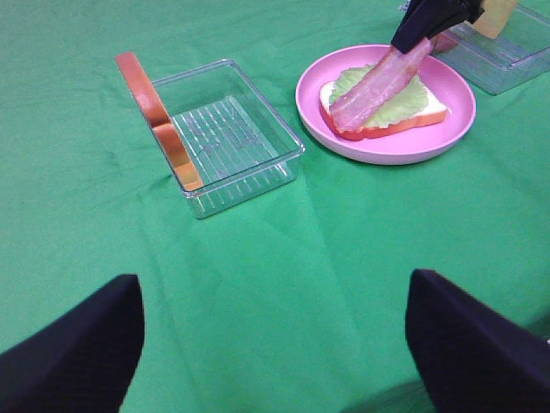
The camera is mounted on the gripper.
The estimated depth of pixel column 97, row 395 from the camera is 9.4 centimeters.
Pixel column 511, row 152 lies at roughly 49.2 centimeters from the camera.
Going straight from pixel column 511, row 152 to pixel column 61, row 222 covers 49.5 centimeters.
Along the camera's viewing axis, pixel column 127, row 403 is 33.7 centimeters out.
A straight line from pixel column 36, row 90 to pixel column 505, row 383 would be 65.9 centimeters long.
